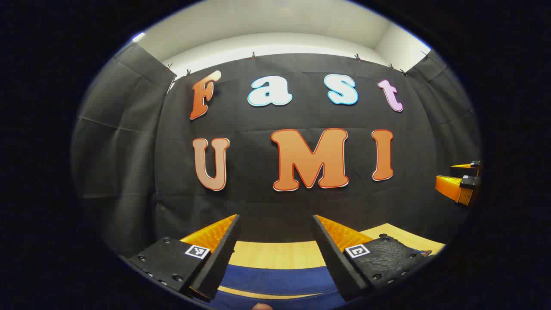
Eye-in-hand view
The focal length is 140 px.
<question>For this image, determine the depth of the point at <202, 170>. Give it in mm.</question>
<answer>I'd say 745 mm.</answer>
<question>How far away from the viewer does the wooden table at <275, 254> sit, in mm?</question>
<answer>The wooden table at <275, 254> sits about 626 mm away.</answer>
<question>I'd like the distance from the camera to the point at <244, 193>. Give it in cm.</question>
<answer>It's about 72.6 cm away.</answer>
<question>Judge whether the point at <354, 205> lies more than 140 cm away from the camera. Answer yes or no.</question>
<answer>no</answer>
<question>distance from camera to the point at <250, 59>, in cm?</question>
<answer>That's 74.0 cm.</answer>
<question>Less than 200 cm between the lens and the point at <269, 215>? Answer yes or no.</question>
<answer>yes</answer>
